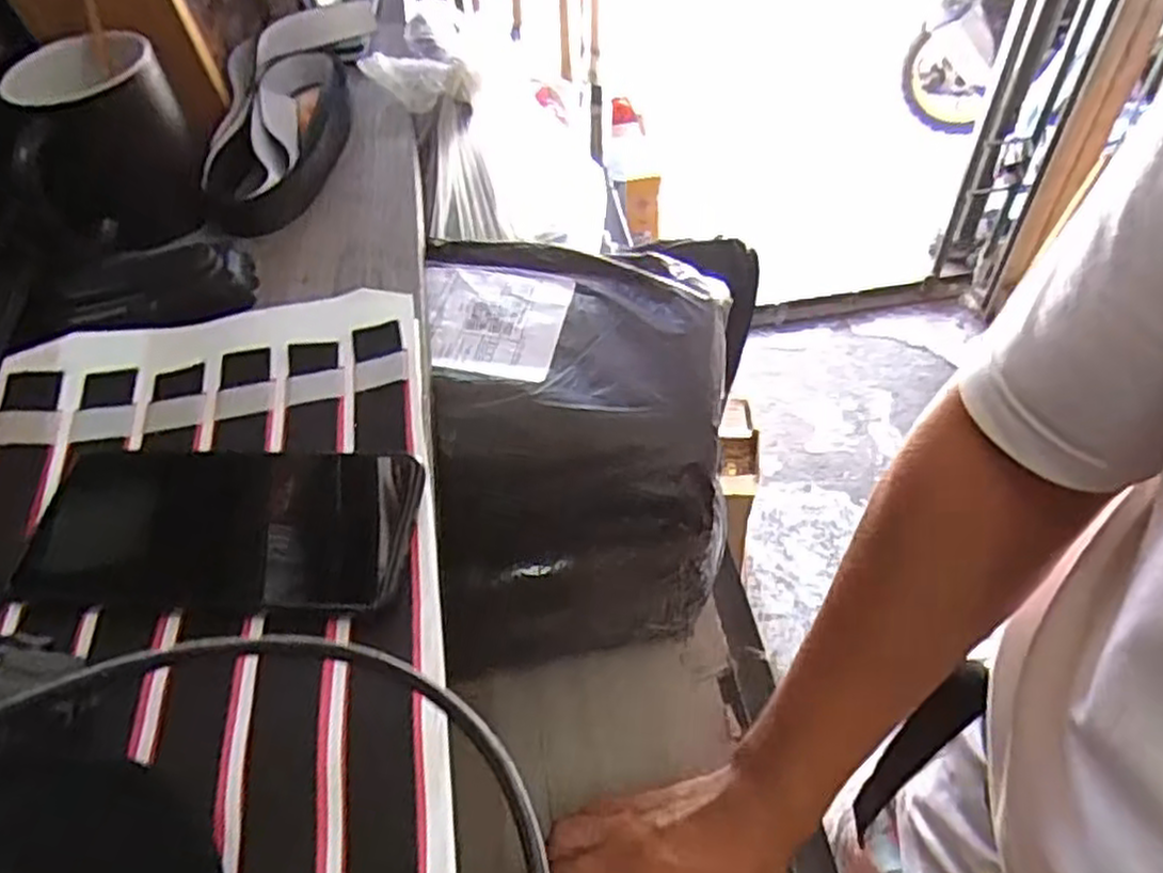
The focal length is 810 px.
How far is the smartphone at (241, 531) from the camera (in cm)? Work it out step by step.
Edge pixels: (36, 531), (411, 536)
True size across the view ≈ 16.3 cm
Size in the image = √((411 − 36)² + (536 − 531)²) = 375 px
Depth = focal length × true size ÷ size in the image = 810 × 16.3 ÷ 375 = 35.2 cm
